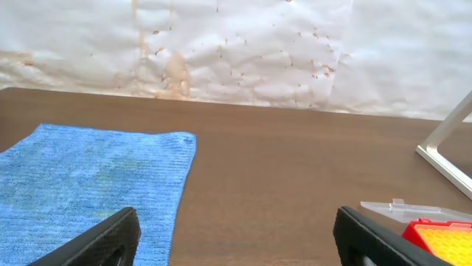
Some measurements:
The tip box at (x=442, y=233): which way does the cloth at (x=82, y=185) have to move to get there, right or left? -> right
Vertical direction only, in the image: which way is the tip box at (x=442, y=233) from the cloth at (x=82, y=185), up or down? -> down
